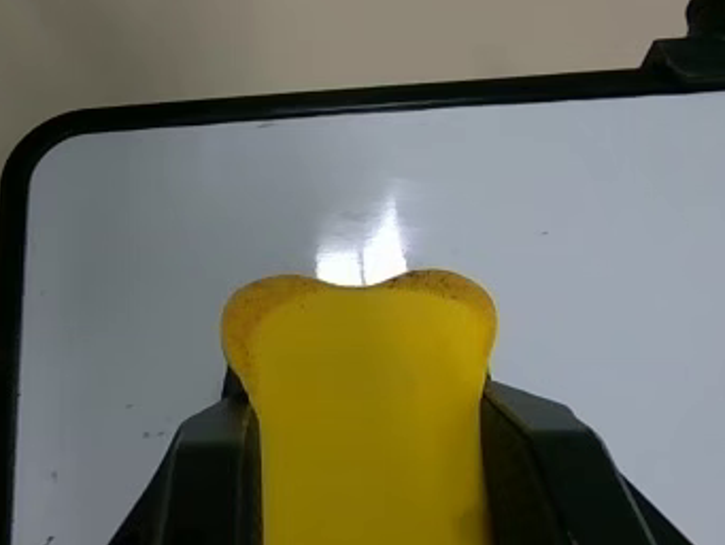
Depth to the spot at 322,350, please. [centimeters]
9.7 cm.
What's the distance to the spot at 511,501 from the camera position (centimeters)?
8.3 cm.
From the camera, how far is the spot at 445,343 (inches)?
3.9 in.
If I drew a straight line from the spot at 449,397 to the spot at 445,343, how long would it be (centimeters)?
0.7 cm.
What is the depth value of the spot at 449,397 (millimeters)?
96 mm.
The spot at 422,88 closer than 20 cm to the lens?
Yes.
